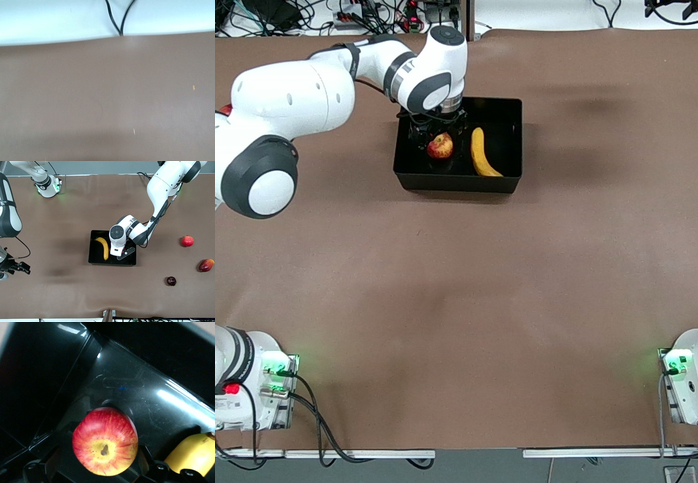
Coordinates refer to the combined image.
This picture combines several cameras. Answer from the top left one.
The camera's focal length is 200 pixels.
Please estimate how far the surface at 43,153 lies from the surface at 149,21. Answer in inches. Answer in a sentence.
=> A string stretched from the surface at 43,153 to the surface at 149,21 would measure 14.6 inches.
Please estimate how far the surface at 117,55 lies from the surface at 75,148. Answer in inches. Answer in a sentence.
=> A string stretched from the surface at 117,55 to the surface at 75,148 would measure 8.7 inches.
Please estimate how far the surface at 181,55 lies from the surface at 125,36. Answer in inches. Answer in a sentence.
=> A string stretched from the surface at 181,55 to the surface at 125,36 would measure 5.2 inches.
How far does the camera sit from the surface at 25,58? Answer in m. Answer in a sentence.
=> The camera sees the surface at 25,58 at a depth of 0.491 metres.
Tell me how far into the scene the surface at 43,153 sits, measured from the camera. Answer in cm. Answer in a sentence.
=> Seen from the camera, the surface at 43,153 lies at a depth of 42.4 centimetres.
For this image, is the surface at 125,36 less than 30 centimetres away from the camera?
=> No.
